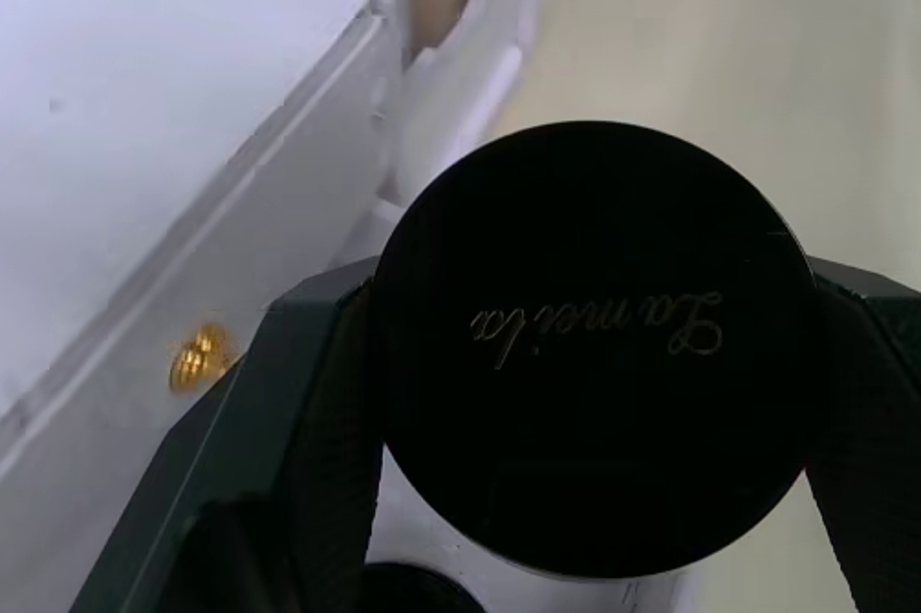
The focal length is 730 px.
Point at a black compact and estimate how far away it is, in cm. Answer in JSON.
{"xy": [597, 343], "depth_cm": 7.9}
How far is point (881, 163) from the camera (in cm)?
30.2
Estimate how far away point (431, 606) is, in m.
0.153
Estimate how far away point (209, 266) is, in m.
0.125
